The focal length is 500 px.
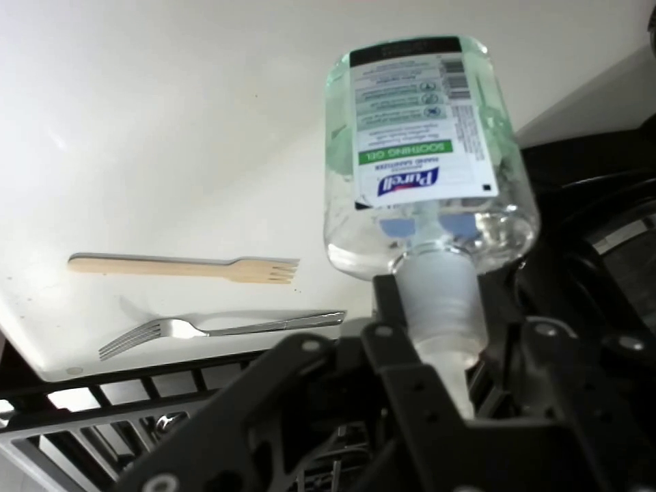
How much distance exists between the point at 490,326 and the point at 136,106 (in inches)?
8.58

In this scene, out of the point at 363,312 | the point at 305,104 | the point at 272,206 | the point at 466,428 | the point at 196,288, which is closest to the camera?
the point at 466,428

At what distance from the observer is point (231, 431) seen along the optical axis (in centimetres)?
9.1

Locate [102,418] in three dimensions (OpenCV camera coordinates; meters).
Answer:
(-0.204, 0.156, 0.460)

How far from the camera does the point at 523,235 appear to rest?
15.8 centimetres

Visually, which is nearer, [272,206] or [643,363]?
[643,363]

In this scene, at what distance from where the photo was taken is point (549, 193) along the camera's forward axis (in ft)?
1.06

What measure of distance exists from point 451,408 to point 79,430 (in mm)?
475

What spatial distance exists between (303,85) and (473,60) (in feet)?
0.42

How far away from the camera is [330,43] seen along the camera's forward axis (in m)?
0.27

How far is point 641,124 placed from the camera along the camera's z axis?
354 mm

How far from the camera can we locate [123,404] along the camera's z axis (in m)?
0.50

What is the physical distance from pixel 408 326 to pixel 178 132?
0.20 m

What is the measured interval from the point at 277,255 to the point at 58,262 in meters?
0.15

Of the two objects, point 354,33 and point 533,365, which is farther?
point 354,33

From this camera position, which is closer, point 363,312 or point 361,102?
point 361,102

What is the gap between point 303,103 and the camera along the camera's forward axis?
28.9 cm

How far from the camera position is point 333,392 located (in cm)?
11.9

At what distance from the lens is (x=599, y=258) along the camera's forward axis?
1.004 ft

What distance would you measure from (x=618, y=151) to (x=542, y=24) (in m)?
0.11

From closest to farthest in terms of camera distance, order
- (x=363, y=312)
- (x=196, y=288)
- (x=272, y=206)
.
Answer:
(x=272, y=206) < (x=196, y=288) < (x=363, y=312)

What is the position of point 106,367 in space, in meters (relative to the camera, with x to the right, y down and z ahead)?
(-0.196, 0.108, 0.452)

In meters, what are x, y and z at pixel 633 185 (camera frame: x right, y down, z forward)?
(0.199, -0.039, 0.320)
